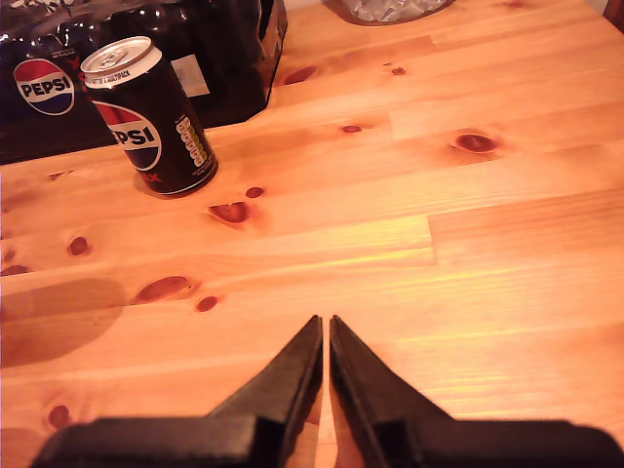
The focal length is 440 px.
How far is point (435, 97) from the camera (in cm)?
39.9
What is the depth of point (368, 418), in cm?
7.8
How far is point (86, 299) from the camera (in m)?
0.320
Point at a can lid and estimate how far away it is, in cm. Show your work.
Position in the image: (120, 54)
Opposite edges: (82, 71), (151, 41)
Size in the image = √((151 - 82)² + (71 - 41)²) = 75 px
Real size ≈ 5.4 cm
Distance = focal length × real size / size in the image = 440 × 5.4 / 75 = 31.7 cm
